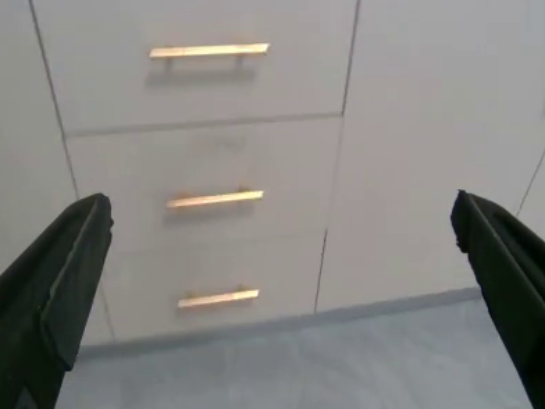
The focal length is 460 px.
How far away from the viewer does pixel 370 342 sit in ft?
3.15

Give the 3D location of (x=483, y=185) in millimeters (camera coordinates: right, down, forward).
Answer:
(397, -35, 874)

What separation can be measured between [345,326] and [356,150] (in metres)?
0.43

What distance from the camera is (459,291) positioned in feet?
3.54

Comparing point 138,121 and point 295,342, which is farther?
point 295,342

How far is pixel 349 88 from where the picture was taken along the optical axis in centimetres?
67.2

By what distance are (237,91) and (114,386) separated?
617mm

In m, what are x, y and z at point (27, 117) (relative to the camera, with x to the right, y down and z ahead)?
(-0.319, -0.113, 0.574)

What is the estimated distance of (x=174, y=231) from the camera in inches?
29.34

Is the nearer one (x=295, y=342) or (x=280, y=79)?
(x=280, y=79)

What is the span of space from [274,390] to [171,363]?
0.21m

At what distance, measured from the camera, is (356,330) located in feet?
3.22

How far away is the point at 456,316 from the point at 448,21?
651 mm

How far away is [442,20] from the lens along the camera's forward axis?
647 millimetres

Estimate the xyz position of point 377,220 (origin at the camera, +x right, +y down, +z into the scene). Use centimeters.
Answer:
(19.4, 3.0, 85.4)

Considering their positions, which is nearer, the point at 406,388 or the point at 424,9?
the point at 424,9

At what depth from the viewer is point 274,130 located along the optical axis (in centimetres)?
68.4

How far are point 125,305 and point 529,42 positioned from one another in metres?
0.80

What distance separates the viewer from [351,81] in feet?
2.19

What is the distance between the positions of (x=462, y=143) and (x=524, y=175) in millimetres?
190

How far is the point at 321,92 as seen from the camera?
2.180 feet
